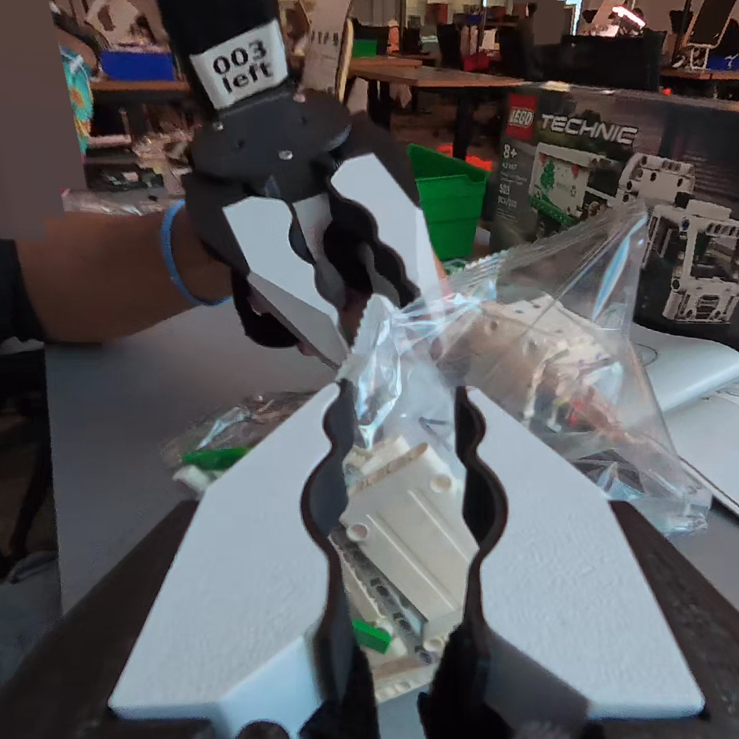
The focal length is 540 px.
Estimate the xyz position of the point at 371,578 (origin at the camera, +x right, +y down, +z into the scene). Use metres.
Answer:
(0.001, 0.066, 0.160)

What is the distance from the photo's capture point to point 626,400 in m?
0.161

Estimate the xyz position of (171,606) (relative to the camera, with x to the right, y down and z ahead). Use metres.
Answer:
(-0.027, 0.034, 0.073)

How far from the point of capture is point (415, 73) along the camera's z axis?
146.75 inches

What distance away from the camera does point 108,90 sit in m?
2.608

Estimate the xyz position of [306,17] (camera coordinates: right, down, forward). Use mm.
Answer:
(-468, -2817, 5031)

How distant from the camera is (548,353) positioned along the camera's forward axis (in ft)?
0.533

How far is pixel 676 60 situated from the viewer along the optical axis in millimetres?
4795

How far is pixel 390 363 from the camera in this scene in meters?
0.158

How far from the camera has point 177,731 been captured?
57mm

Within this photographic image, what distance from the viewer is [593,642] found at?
63 millimetres

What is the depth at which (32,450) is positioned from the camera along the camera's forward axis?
4.880 feet
